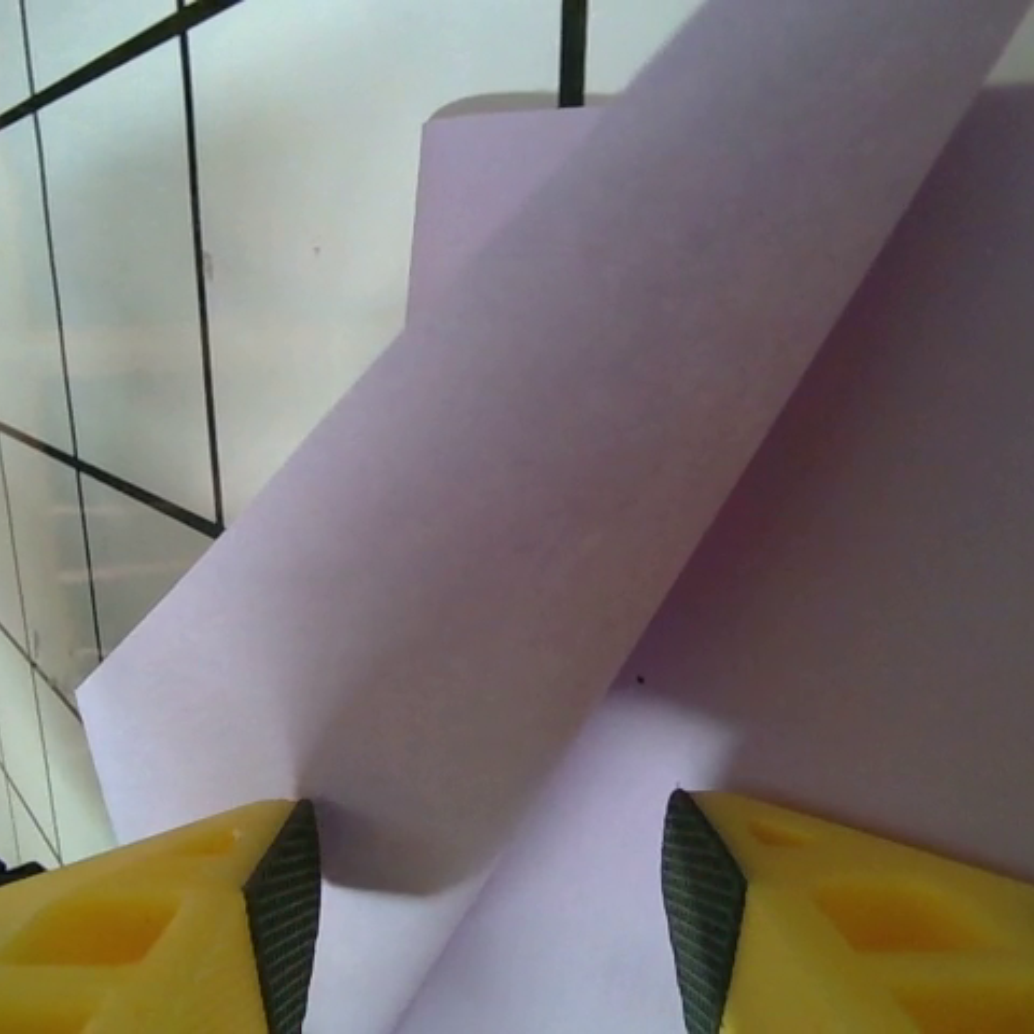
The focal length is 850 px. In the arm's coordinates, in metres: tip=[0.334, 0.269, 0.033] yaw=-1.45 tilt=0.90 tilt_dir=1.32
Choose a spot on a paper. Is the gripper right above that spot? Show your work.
Paper: at (399, 636)
Where the gripper would land: (618, 780)
Offset right in the picture ~ -0.014 m
Offset up in the picture ~ 0.021 m
Picture right, in the arm's axes = (cos(yaw), sin(yaw)) = (cos(-1.45), sin(-1.45)) = (0.121, -0.993)
Picture up, in the arm's axes = (-sin(yaw), cos(yaw)) = (0.993, 0.121)
Move = offset right * picture right + offset up * picture up = -0.014 * (0.121, -0.993) + 0.021 * (0.993, 0.121) = (0.019, 0.016) m
Target = tip + move = (0.334, 0.269) + (0.019, 0.016) = (0.353, 0.285) m
Distance to move = sqrt(0.019**2 + 0.016**2) = 0.025 m
Lined up (within 0.02 m)? 0.025 >= 0.02, so no
